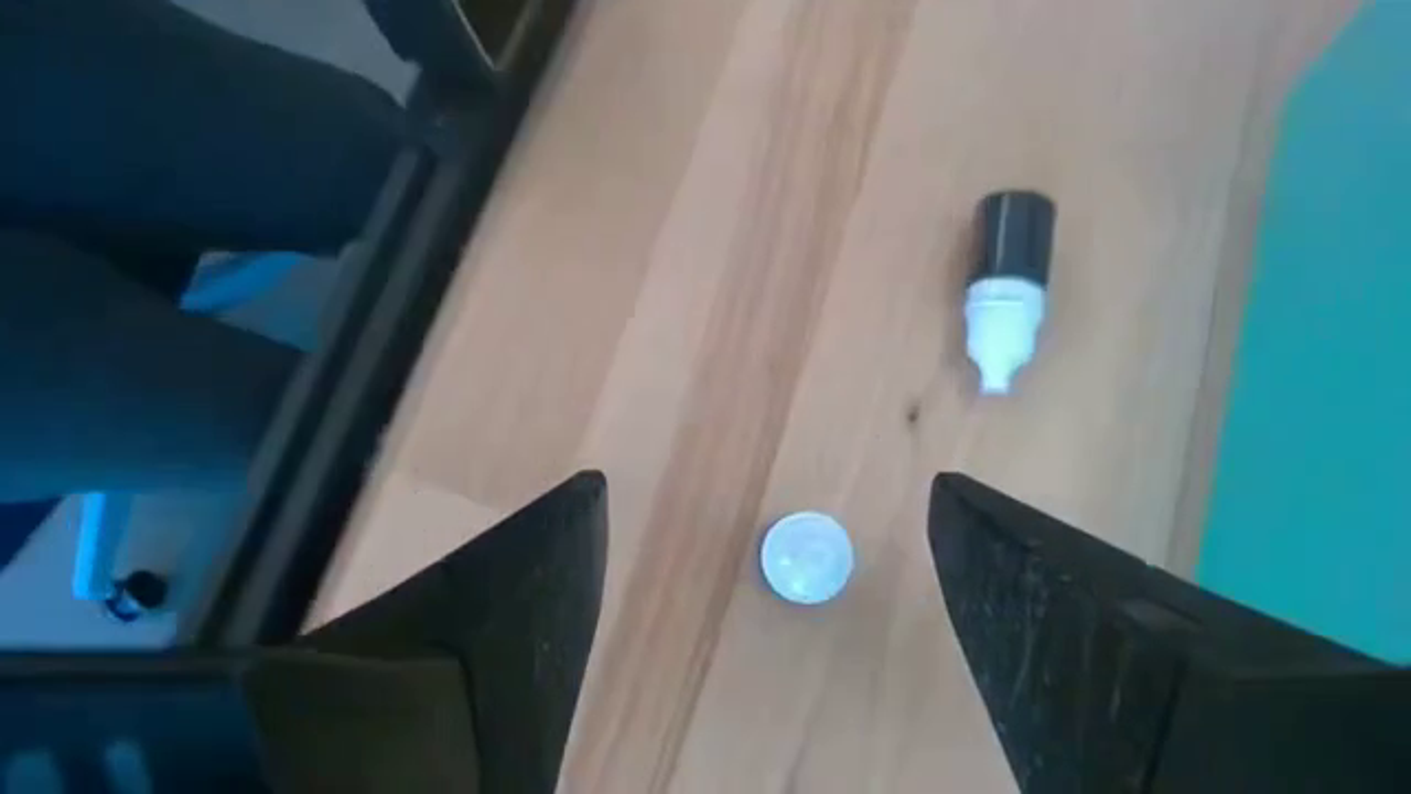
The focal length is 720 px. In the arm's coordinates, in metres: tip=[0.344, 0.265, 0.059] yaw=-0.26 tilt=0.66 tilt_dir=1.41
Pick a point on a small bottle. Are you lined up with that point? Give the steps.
Small bottle: at (1006, 276)
Where the gripper would land if lowered straight down: (768, 535)
Gap right in the image ≈ 0.056 m
Gap up in the image ≈ 0.061 m
Image right, in the arm's axes = (cos(yaw), sin(yaw)) = (cos(-0.26), sin(-0.26)) = (0.966, -0.257)
Image up, in the arm's axes = (-sin(yaw), cos(yaw)) = (0.257, 0.966)
Move = gap right × image right + gap up × image up = 0.056 × (0.966, -0.257) + 0.061 × (0.257, 0.966) = (0.070, 0.045) m
Target = tip + move = (0.344, 0.265) + (0.070, 0.045) = (0.414, 0.310) m
Distance to move = √(0.070² + 0.045²) = 0.083 m
Lined up (within 0.02 m)? 0.083 ≥ 0.02, so no
